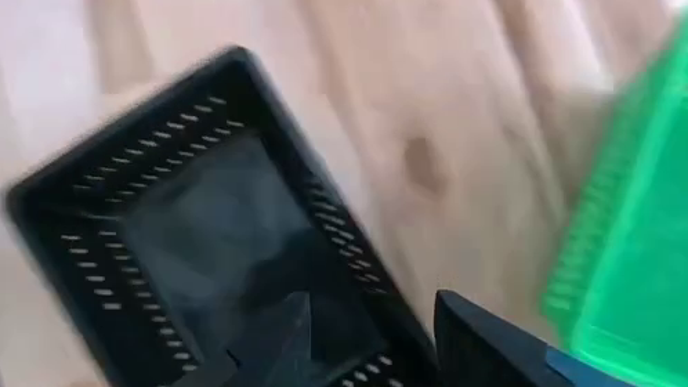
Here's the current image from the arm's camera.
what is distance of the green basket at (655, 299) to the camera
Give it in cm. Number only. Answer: 23.1
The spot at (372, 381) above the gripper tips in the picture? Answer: no
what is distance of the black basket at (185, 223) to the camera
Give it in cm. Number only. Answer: 23.6
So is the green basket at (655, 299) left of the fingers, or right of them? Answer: right
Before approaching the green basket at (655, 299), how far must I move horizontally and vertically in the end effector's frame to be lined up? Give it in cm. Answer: right: 15.7, then down: 5.7
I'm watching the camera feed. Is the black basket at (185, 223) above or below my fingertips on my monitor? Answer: above
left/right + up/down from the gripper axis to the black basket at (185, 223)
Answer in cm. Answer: left: 8.9, then down: 2.2
